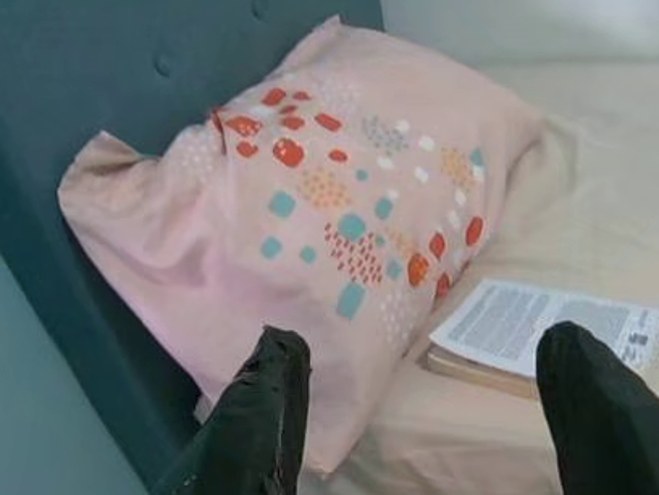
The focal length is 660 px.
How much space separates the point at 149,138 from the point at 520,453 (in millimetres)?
478

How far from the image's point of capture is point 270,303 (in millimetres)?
605

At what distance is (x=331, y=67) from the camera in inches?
33.19

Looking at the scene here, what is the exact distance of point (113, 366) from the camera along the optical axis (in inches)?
27.38

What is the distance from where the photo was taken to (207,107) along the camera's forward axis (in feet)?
2.581

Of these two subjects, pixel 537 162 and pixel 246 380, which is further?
pixel 537 162

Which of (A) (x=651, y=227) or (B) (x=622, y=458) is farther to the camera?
(A) (x=651, y=227)

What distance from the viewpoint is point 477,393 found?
61.2cm

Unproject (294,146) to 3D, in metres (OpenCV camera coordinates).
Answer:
(-0.035, -0.103, 0.690)

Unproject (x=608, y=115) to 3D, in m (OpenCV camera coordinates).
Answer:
(0.415, -0.195, 0.981)

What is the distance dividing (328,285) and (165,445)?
1.013 ft

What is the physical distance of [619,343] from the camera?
602 mm

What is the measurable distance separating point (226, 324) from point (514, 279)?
1.064ft

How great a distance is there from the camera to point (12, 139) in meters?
0.563

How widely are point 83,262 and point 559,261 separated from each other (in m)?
0.502

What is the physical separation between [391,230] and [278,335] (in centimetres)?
56.7

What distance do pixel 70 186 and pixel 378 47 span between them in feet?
1.627

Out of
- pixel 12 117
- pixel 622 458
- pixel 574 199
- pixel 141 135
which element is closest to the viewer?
pixel 622 458

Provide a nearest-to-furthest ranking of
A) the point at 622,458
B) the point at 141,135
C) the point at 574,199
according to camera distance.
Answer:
the point at 622,458 < the point at 141,135 < the point at 574,199

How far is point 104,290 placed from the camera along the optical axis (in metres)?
0.645

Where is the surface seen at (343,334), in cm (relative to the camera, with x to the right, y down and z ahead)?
(1.3, 8.0, 60.6)

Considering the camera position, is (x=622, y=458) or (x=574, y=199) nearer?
(x=622, y=458)

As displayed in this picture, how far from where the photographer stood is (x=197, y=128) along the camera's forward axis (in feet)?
2.251
